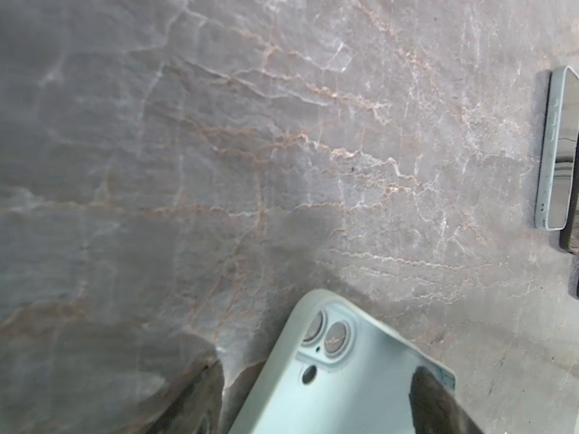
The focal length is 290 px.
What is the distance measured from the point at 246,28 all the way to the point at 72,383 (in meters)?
0.107

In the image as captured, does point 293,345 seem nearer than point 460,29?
Yes

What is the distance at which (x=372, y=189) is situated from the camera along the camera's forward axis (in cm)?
13.6

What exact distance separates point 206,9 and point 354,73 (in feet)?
0.206

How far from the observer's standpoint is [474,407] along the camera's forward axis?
231 mm

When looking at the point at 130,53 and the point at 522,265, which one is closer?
the point at 130,53

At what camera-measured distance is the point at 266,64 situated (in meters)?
0.100

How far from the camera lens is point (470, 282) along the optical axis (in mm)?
204

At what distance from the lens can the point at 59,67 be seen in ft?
0.238

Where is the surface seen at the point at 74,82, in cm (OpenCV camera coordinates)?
(-5.1, -3.0, 7.4)

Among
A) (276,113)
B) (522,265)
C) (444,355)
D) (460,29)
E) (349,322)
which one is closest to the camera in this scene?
(276,113)

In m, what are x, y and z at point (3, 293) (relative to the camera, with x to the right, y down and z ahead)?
(-0.064, 0.016, 0.072)

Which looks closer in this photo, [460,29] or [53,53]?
[53,53]

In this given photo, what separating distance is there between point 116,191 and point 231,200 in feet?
0.105

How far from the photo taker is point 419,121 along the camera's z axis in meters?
0.151

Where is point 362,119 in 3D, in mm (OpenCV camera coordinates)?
(33, -41, 128)

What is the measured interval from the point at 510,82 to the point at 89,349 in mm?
289

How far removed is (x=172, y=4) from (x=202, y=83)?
20 mm

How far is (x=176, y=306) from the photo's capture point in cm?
9.3

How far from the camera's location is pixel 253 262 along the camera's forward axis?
10.6 cm

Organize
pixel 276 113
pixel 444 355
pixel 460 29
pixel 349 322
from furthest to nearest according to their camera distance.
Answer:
pixel 444 355 > pixel 460 29 > pixel 349 322 > pixel 276 113

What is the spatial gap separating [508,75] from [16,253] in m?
0.289

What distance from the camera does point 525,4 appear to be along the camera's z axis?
8.41 inches
